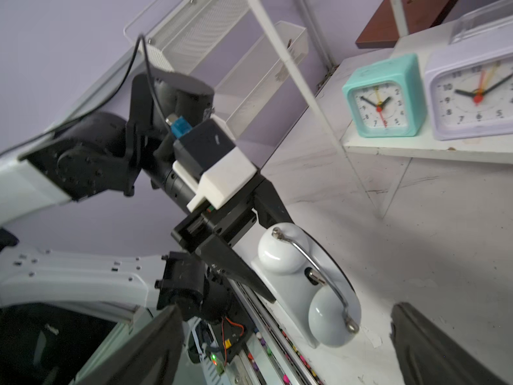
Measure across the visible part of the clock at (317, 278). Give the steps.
True size ≈ 4.6 cm
Endpoints: (281, 305), (337, 264)
Apparent size = √((337 − 281)² + (305 − 264)²) = 69 px
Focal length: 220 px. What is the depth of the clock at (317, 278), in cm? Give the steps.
Distance = focal length × true size / apparent size = 220 × 4.6 / 69 = 14.7 cm
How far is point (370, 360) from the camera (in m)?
0.269
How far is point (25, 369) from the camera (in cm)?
103.8
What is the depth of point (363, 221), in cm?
37.9
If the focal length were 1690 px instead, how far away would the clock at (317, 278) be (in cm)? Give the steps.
Distance = focal length × true size / apparent size = 1690 × 4.6 / 69 = 112.7 cm
